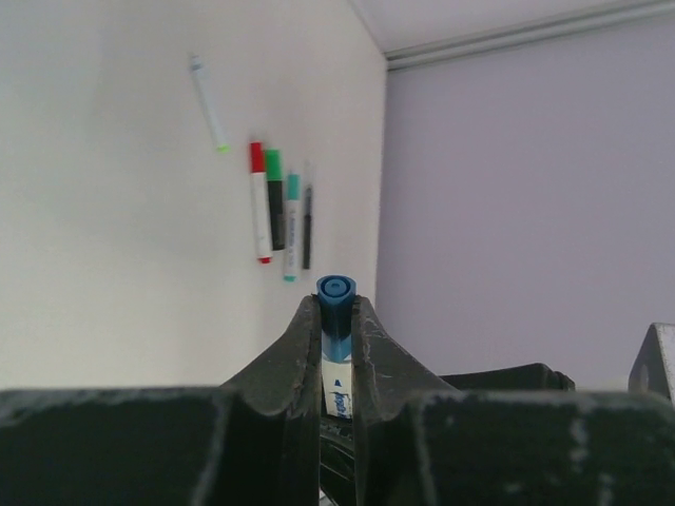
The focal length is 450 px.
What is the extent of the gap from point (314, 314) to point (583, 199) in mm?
682

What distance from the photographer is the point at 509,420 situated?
0.033m

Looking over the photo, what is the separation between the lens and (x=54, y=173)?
0.924 ft

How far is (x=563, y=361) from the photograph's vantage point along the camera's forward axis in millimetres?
658

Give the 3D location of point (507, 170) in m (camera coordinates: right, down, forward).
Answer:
(0.280, -0.136, 0.739)

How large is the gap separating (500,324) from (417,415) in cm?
71.6

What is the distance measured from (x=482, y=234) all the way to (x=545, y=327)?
173 millimetres

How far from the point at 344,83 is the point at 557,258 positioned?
41.4cm

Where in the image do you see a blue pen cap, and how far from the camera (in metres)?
(336, 291), 0.138 metres

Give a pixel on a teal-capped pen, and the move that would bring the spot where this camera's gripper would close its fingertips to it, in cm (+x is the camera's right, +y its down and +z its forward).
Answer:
(291,227), offset (-5.2, -4.7, 36.1)

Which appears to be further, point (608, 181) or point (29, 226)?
point (608, 181)

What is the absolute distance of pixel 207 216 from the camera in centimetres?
40.1

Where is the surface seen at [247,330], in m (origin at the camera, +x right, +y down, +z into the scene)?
(-0.089, 0.077, 0.449)

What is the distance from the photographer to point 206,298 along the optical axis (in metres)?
0.400

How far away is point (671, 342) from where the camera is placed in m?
0.138

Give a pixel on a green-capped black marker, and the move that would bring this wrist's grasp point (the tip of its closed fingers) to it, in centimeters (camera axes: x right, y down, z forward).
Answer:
[275, 201], offset (-6.4, -7.1, 32.4)

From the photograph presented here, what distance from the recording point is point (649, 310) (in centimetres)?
62.4

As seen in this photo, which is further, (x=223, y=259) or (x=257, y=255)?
(x=257, y=255)

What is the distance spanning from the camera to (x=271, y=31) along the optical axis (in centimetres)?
49.3

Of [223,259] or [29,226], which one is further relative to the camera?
[223,259]
